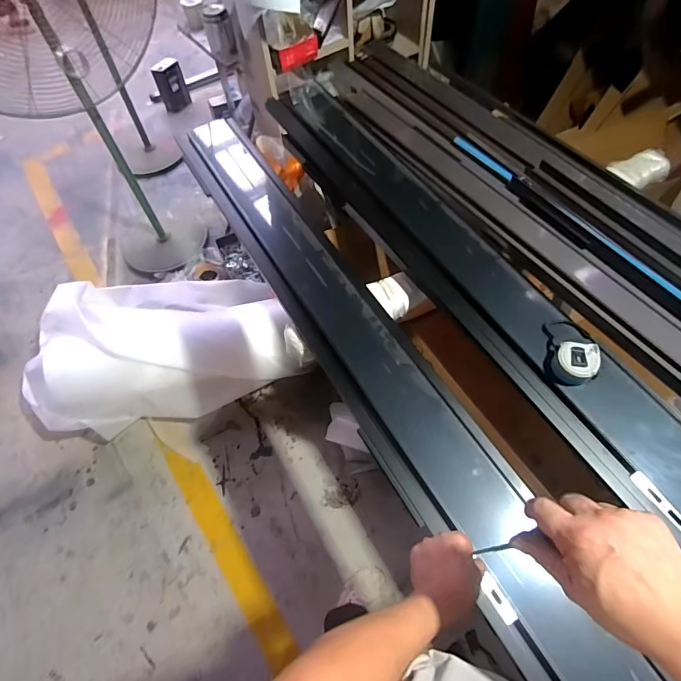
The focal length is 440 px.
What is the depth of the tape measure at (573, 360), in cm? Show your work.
Endpoints: (550, 363), (601, 363)
Actual size ~ 8.4 cm
Apparent size = 601 - 550 = 51 px
Depth = focal length * actual size / apparent size = 440 * 8.4 / 51 = 72.5 cm
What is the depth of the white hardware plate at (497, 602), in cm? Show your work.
Endpoints: (482, 577), (513, 623)
Actual size ~ 7.8 cm
Apparent size = sqrt((513 - 482)**2 + (623 - 577)**2) = 55 px
Depth = focal length * actual size / apparent size = 440 * 7.8 / 55 = 62.4 cm
